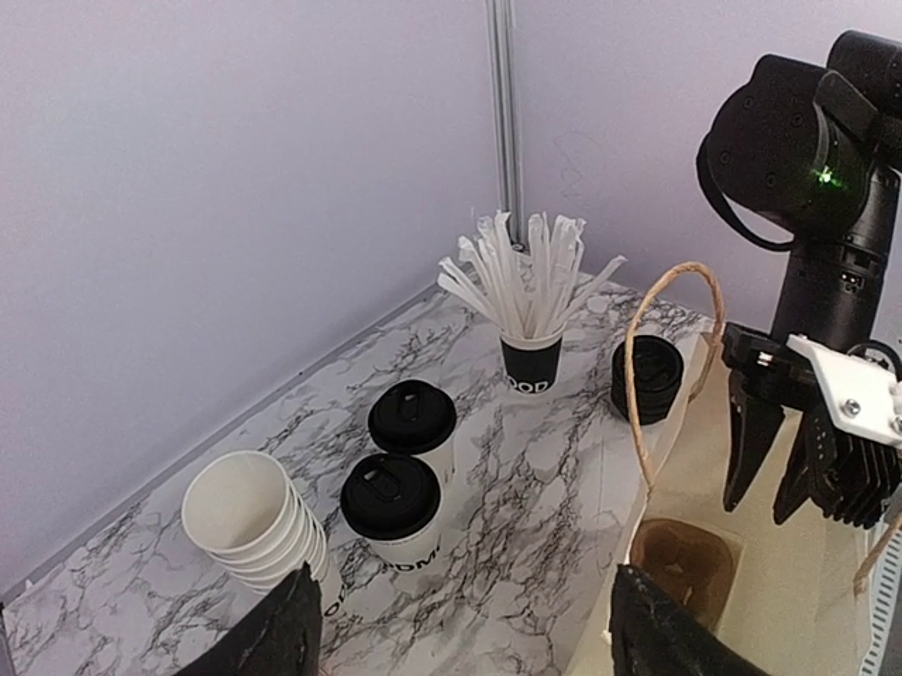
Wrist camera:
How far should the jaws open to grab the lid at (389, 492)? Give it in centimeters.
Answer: Around 8.5 cm across.
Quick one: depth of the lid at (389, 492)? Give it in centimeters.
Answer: It's roughly 39.3 cm from the lens.
